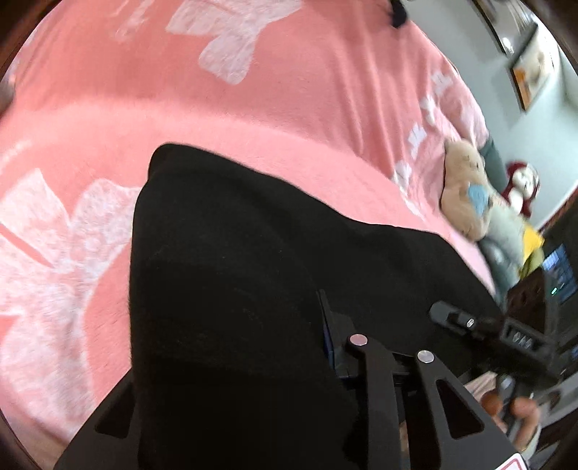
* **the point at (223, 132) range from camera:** 33.3 centimetres
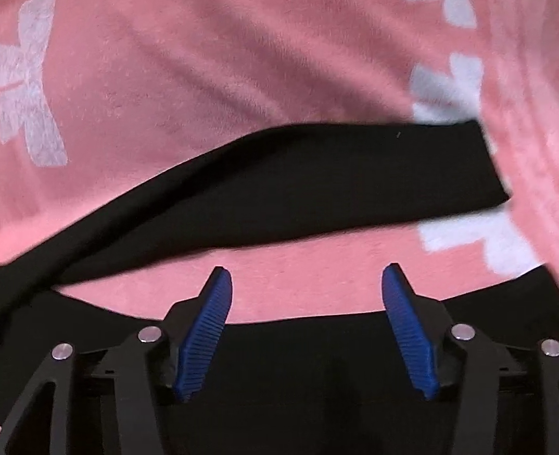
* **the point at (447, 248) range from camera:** 21.1 centimetres
